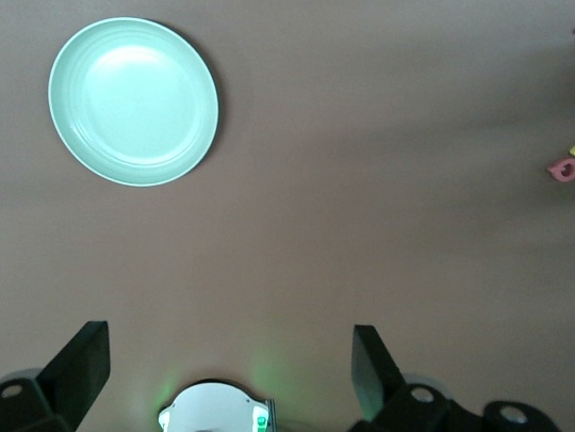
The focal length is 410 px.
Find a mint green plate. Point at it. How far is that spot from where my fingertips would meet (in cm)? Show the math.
Where the fingertips would meet: pixel (231, 345), depth ≈ 16.4 cm
Mint green plate: pixel (132, 91), depth ≈ 49.9 cm
Forward = object depth − fingertip depth = 49.9 − 16.4 = 33.5 cm
Right of the fingertips ≈ -14.1 cm
Down from the fingertips ≈ -18.1 cm
Total distance = √(forward² + right² + down²) = √(33.5² + (-14.1)² + (-18.1)²) = 40.6 cm
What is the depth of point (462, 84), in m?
0.505
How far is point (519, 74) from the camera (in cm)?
50.1
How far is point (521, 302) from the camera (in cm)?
63.3
